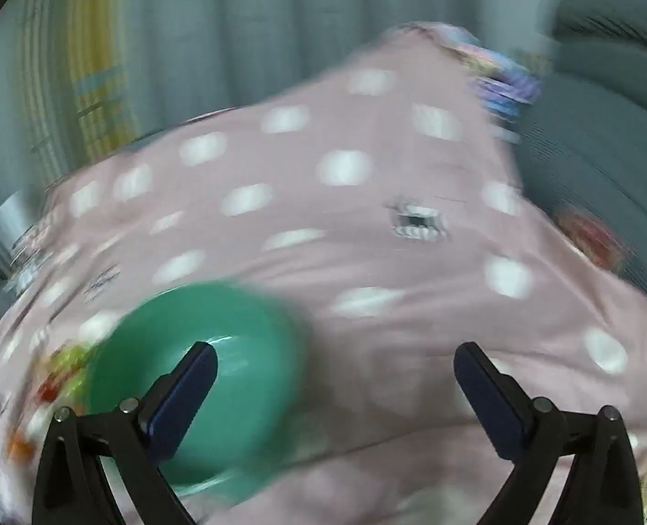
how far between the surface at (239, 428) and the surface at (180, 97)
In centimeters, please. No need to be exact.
109
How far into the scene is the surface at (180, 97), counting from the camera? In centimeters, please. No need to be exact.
83
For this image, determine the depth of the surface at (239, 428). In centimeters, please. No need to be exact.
22
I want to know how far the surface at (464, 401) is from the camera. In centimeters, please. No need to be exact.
22
